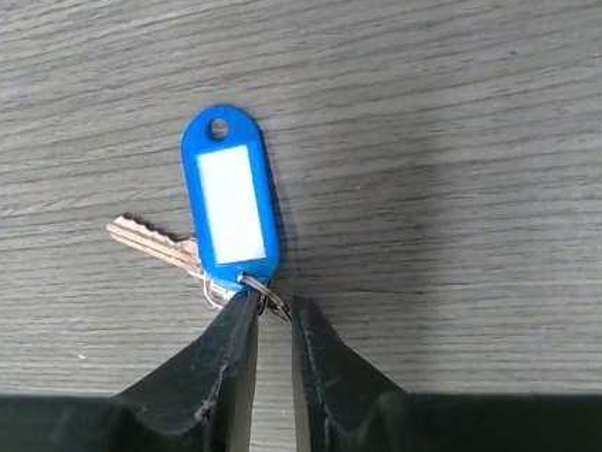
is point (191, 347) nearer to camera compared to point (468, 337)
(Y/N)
Y
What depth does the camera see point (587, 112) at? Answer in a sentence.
From the viewpoint of this photo, point (587, 112) is 123mm away.
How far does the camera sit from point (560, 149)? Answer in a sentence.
As far as I can tell, point (560, 149) is 126mm from the camera.
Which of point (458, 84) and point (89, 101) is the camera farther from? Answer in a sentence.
Given point (458, 84) and point (89, 101), the farther one from the lens is point (89, 101).
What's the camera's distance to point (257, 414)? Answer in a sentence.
The z-distance from the camera to point (257, 414) is 163mm.
